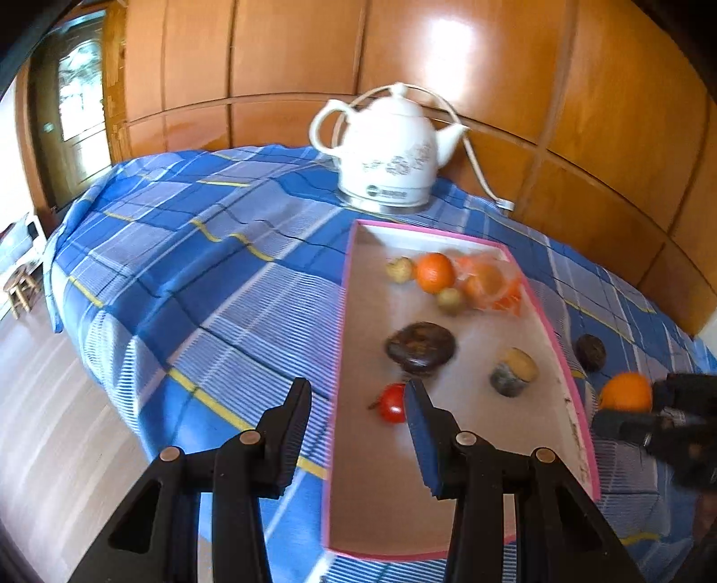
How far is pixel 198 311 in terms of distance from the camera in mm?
214

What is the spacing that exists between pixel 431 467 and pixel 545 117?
1.895ft

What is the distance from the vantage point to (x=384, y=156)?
0.33m

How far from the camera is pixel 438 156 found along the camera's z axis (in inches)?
13.84

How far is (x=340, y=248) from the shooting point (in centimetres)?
30.4

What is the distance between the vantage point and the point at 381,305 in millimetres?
244

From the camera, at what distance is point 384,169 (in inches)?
13.24

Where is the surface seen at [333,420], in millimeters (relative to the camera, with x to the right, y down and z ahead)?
(-12, 57, 139)

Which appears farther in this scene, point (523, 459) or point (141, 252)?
point (141, 252)

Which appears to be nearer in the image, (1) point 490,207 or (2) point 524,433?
(2) point 524,433

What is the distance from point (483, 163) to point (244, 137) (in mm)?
608

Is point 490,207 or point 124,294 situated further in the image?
point 490,207

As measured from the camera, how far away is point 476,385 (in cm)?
19.5

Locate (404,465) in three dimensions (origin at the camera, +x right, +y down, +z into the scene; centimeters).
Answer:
(3.0, 9.5, 15.1)

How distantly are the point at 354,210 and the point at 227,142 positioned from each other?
1.859ft

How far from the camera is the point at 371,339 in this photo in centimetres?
21.7

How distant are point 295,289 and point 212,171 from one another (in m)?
0.46
